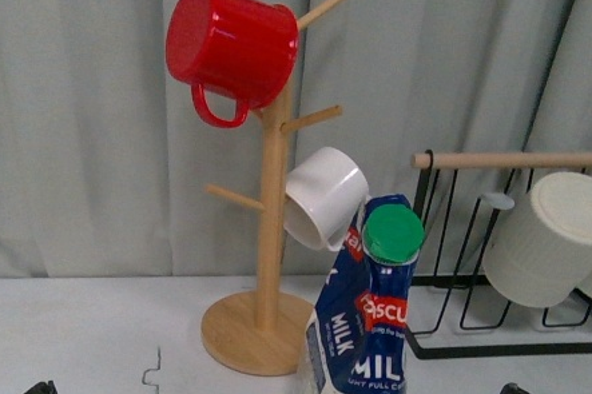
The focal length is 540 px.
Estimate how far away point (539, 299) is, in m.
0.46
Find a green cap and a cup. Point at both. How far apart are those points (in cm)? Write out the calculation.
Green cap: at (393, 226), depth ~ 27.4 cm
Cup: at (233, 46), depth ~ 33.6 cm
Difference in the image plane ~ 14.4 cm
Depth difference = 33.6 - 27.4 = 6.2 cm
Total distance = sqrt(difference in the image plane**2 + depth difference**2) = sqrt(14.4**2 + 6.2**2) = 15.7 cm
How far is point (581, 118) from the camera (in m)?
0.51
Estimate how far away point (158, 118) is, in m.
0.49
